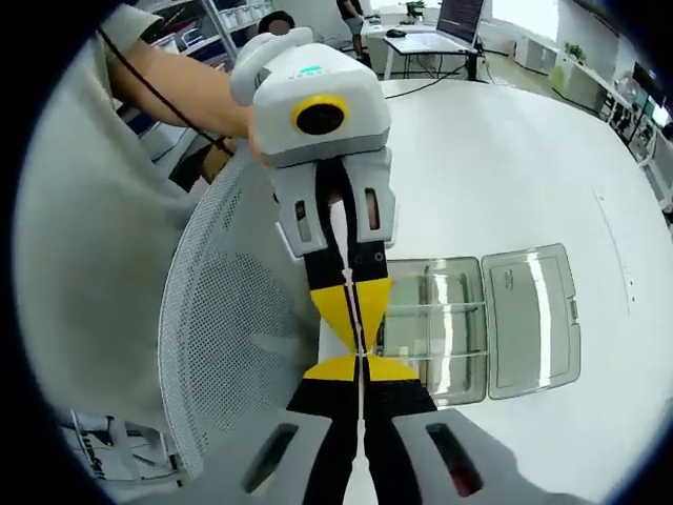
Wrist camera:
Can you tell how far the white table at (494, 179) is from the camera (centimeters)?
Approximately 31.4 centimeters.

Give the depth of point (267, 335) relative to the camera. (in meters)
Roughly 0.255 meters from the viewpoint.

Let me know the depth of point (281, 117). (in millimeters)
The camera is 86 millimeters from point (281, 117).

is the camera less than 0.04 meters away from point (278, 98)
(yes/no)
no

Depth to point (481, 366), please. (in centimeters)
About 18.9 centimeters from the camera.

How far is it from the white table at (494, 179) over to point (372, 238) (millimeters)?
approx 322 millimeters

